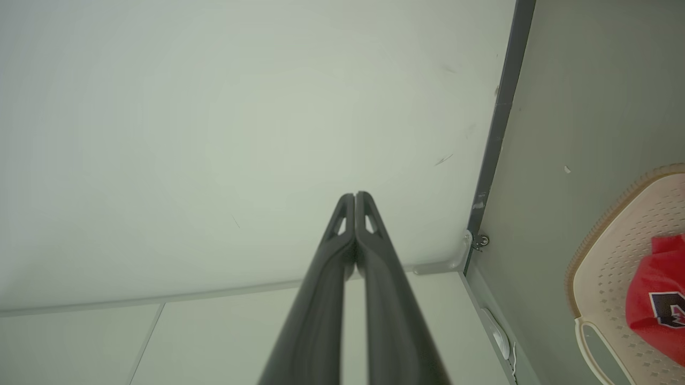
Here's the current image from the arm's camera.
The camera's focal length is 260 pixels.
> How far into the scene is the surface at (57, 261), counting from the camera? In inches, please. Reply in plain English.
The camera is separated from the surface at (57, 261) by 36 in.
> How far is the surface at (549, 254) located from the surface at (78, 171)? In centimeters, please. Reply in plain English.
The distance separating the surface at (549, 254) and the surface at (78, 171) is roughly 127 cm.
